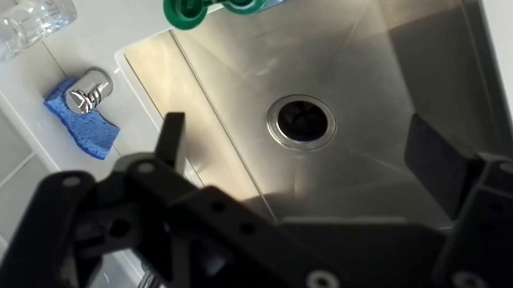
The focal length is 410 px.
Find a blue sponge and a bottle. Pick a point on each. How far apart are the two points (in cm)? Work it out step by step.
Blue sponge: at (93, 132), depth: about 56.3 cm
Bottle: at (16, 28), depth: about 47.0 cm
Difference in the image plane: about 14.2 cm
Depth difference = 56.3 - 47.0 = 9.3 cm
Distance = sqrt(difference in the image plane^2 + depth difference^2) = sqrt(14.2^2 + 9.3^2) = 17.0 cm
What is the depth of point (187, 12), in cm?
22.4
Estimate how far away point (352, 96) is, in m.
0.681
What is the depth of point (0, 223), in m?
0.462
